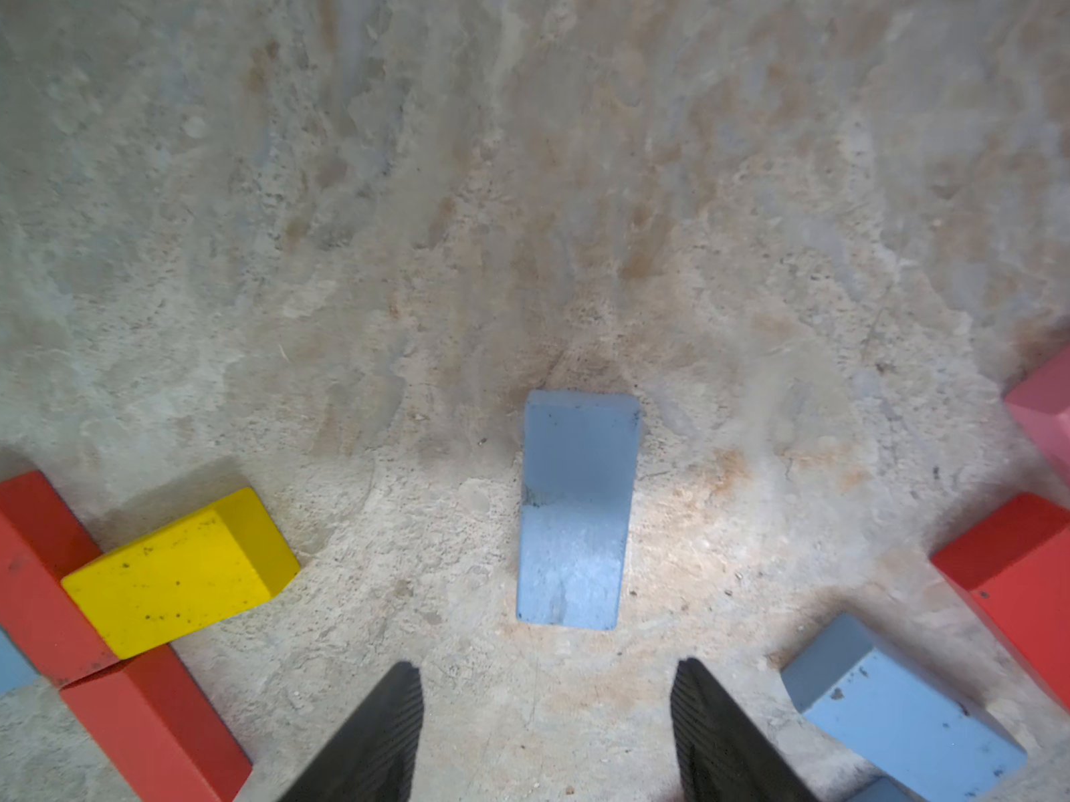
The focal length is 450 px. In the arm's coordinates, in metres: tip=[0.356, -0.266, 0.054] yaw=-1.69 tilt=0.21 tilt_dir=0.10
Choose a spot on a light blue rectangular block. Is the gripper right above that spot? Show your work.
Light blue rectangular block: at (576, 512)
Spot straight below the gripper: (554, 597)
Offset right in the picture ≈ 0.006 m
Offset up in the picture ≈ 0.024 m
Picture right, in the arm's axes = (cos(yaw), sin(yaw)) = (cos(-1.69), sin(-1.69)) = (-0.119, -0.993)
Picture up, in the arm's axes = (-sin(yaw), cos(yaw)) = (0.993, -0.119)
Move = offset right × picture right + offset up × picture up = 0.006 × (-0.119, -0.993) + 0.024 × (0.993, -0.119) = (0.023, -0.009) m
Goal = tip + move = (0.356, -0.266) + (0.023, -0.009) = (0.379, -0.275) m
Length of the move = √(0.023² + (-0.009)²) = 0.025 m
Lined up (within 0.02 m)? 0.025 ≥ 0.02, so no
